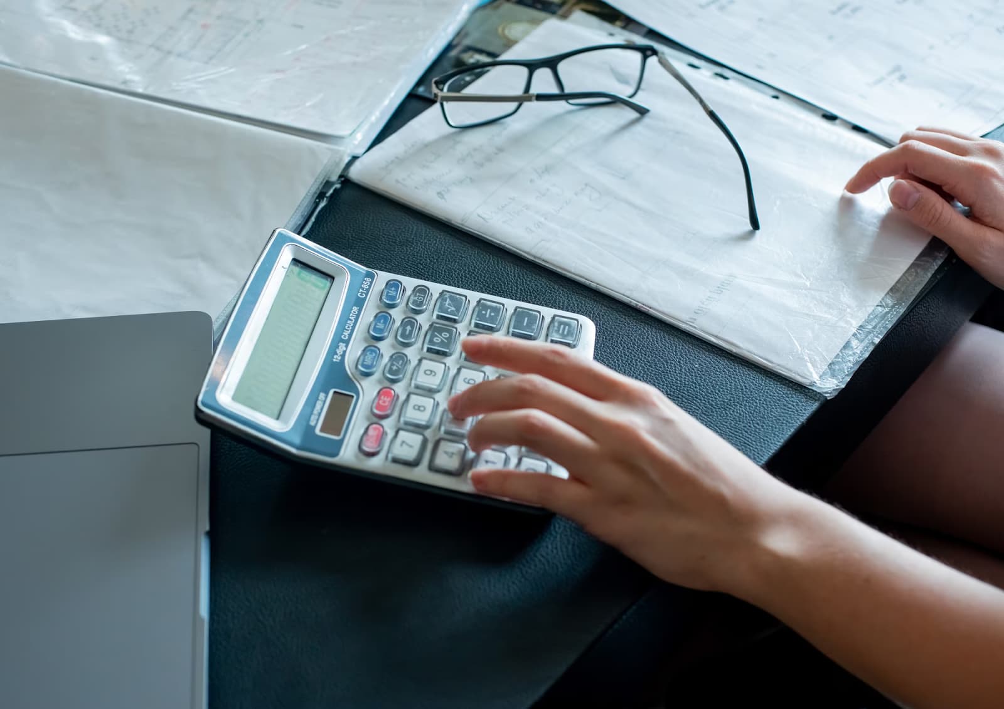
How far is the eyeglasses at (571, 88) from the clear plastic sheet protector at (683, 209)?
Approximately 107mm.
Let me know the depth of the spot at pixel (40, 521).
Approximately 424mm.
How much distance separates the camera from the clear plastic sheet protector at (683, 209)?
Approximately 541mm.
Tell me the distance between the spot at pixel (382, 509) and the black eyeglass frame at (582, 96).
Approximately 251mm.
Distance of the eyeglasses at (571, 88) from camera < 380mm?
No.
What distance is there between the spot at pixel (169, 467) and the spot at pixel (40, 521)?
Approximately 49mm.
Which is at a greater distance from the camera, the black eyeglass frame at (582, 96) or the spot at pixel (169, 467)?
The black eyeglass frame at (582, 96).
